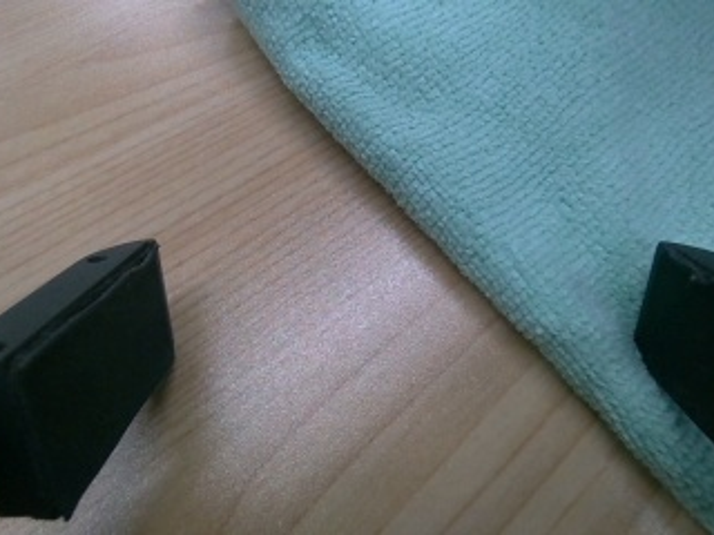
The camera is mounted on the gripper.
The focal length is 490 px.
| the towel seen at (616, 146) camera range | 10.0 cm. |
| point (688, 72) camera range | 11.1 cm. |
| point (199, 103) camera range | 12.1 cm. |
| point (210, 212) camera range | 10.9 cm. |
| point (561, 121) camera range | 10.1 cm. |
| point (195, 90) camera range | 12.3 cm. |
